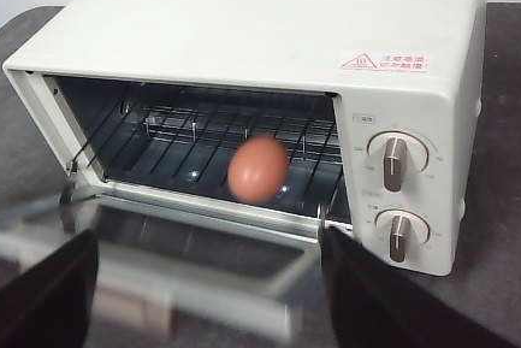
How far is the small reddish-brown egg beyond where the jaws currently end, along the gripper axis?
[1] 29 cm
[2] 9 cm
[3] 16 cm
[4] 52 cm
[1]
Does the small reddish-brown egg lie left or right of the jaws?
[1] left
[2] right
[2]
